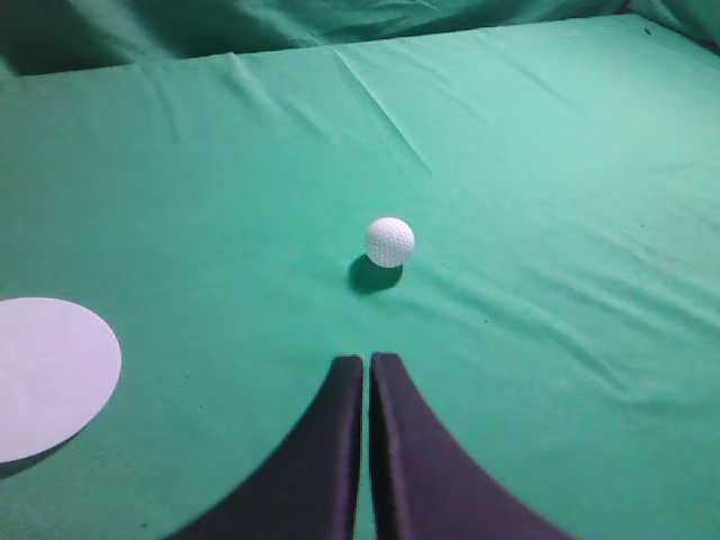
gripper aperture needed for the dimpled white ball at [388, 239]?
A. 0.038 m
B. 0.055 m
A
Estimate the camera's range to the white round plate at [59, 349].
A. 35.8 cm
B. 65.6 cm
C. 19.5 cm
A
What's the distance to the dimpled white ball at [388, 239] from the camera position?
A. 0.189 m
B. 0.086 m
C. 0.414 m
C
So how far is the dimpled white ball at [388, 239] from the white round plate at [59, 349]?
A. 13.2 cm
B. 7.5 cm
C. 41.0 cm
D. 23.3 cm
D
